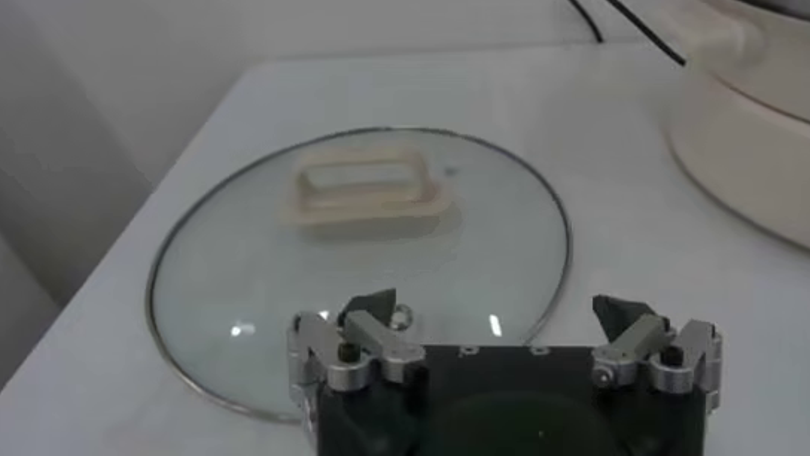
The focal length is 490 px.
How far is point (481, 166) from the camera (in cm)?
40.6
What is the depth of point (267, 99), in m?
0.526
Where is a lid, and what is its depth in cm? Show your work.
Location: (356, 258)
Edge pixels: (150, 330), (555, 195)
Size in pixels = sqrt((555 - 150)^2 + (330 - 195)^2) = 427 px
Real size ≈ 27.6 cm
Depth = focal length * real size / size in pixels = 490 * 27.6 / 427 = 31.7 cm
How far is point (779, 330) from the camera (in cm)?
27.6
